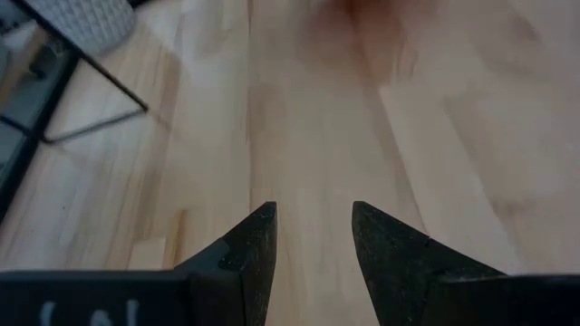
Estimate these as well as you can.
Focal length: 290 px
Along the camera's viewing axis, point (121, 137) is 40.4 cm out.
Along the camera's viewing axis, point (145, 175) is 33.9 cm out.
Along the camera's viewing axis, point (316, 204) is 24.9 cm out.
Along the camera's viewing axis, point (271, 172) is 28.2 cm out.
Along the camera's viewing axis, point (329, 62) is 32.9 cm out.
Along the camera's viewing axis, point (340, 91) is 30.3 cm out.
